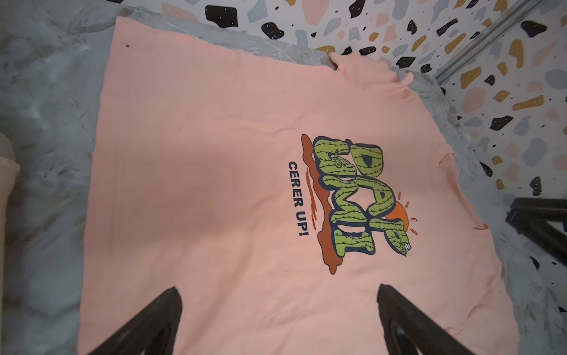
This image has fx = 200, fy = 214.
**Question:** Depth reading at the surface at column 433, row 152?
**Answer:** Approx. 45.0 cm

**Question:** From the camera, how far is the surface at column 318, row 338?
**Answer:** Approx. 23.2 cm

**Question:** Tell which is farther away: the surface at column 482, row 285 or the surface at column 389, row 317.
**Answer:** The surface at column 482, row 285

